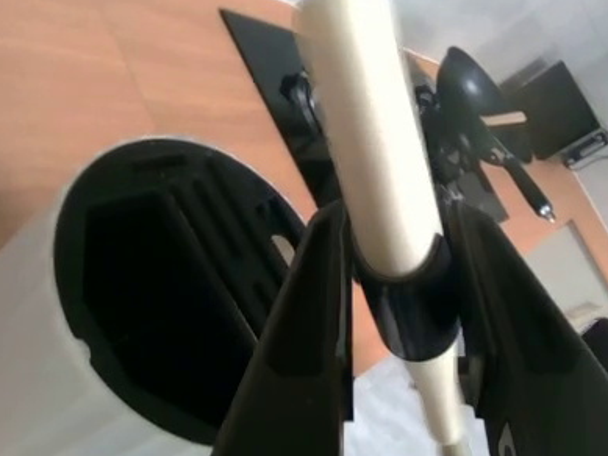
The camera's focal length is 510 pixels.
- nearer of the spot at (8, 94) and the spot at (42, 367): the spot at (42, 367)
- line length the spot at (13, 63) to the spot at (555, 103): 1691 mm
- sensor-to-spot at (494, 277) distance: 89 mm
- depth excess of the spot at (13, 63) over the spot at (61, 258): 249 mm
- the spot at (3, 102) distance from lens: 399 mm
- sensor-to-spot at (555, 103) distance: 1668 mm
